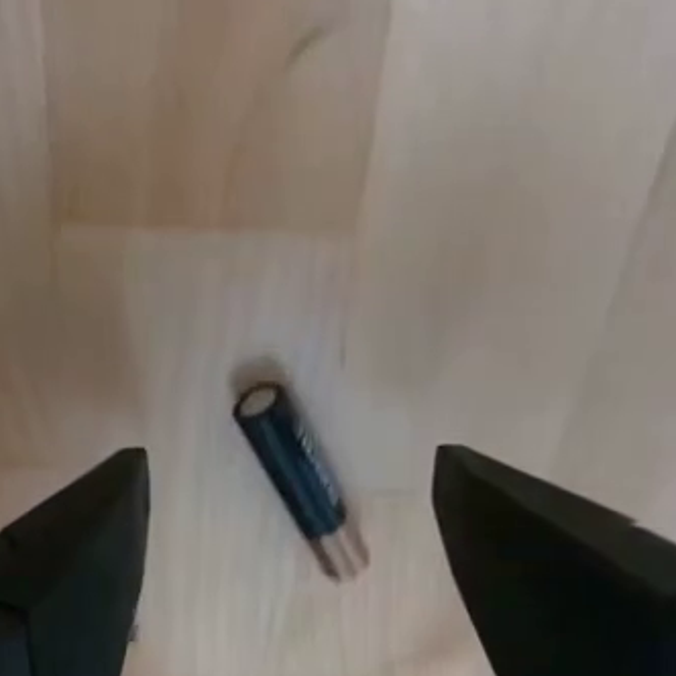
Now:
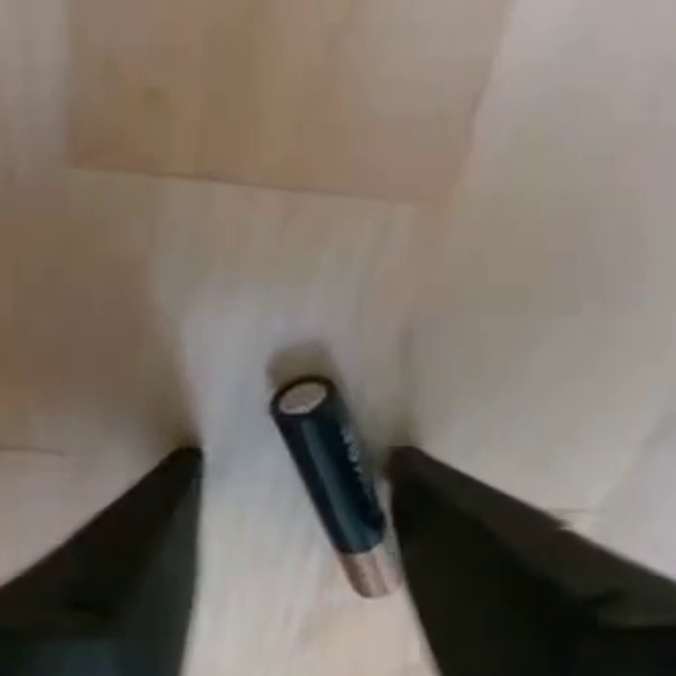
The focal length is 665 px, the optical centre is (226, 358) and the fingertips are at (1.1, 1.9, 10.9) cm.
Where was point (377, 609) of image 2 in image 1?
[349, 591]
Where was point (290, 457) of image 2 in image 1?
[255, 448]
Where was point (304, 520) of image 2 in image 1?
[273, 502]
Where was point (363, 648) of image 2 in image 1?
[340, 631]
